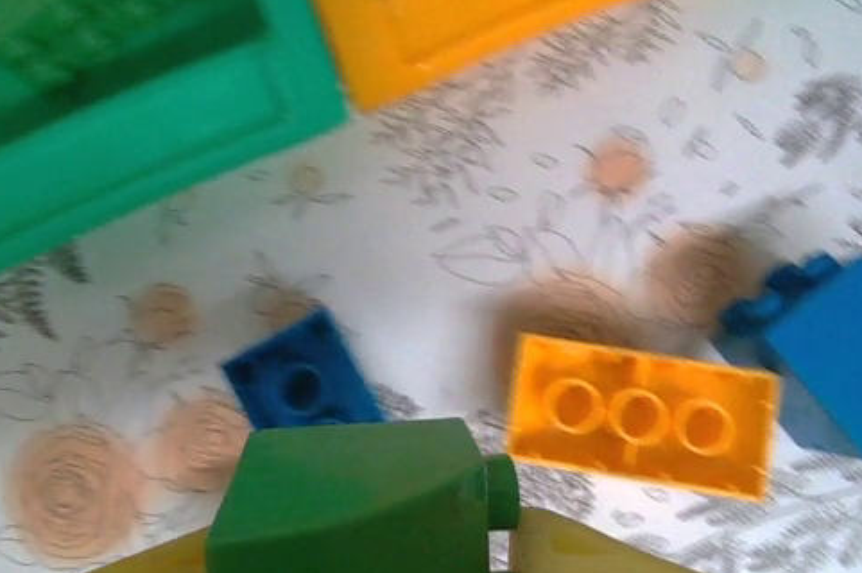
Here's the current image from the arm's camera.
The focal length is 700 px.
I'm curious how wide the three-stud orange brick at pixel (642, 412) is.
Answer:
3cm.
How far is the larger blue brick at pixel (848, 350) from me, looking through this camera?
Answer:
16cm.
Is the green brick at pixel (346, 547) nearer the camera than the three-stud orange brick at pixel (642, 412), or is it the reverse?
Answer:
The green brick.
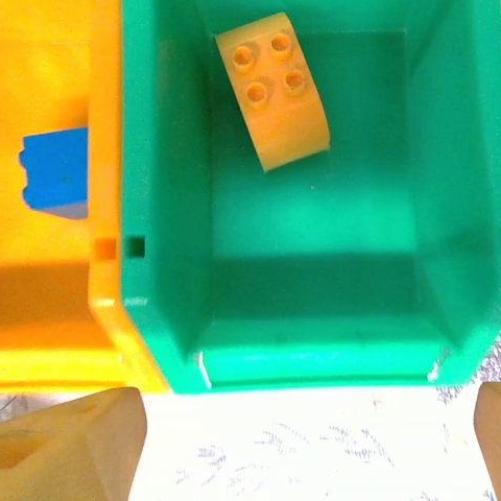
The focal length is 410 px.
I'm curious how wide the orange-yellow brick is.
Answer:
3cm.
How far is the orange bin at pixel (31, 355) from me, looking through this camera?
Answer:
15cm.
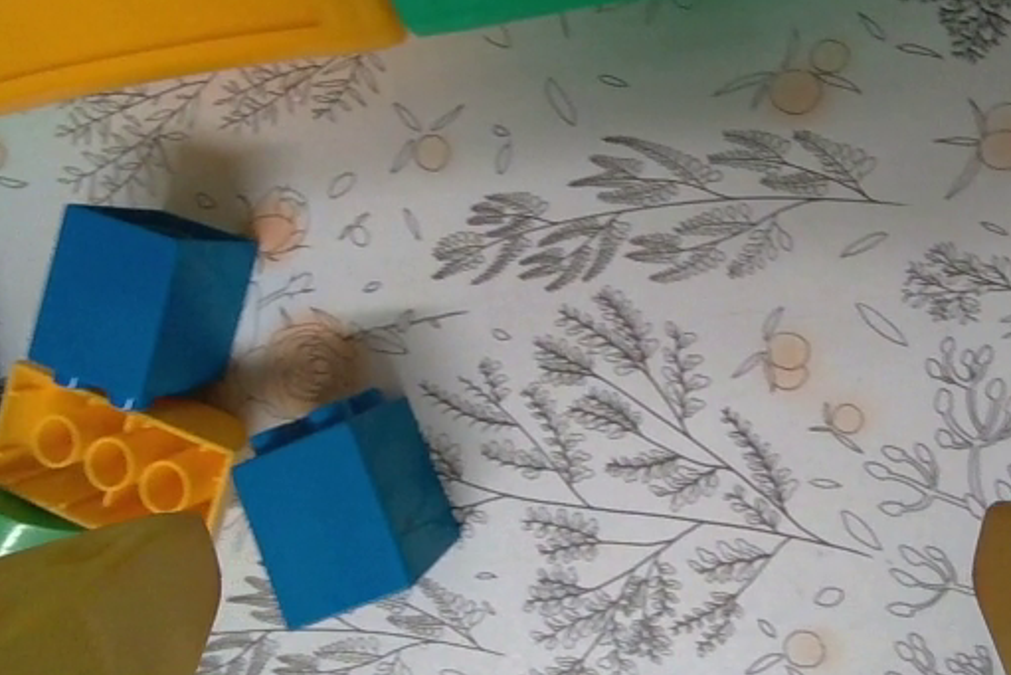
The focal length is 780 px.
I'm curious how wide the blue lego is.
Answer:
4cm.
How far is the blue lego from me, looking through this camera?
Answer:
17cm.
